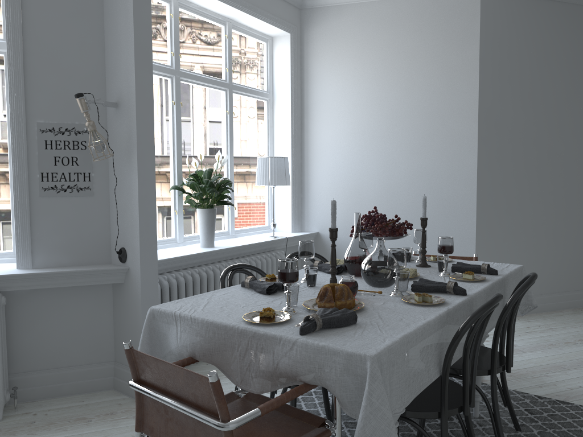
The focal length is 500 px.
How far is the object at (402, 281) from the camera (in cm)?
238.5
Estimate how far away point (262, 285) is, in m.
2.38
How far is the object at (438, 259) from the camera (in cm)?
330.3
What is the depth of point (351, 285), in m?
2.20
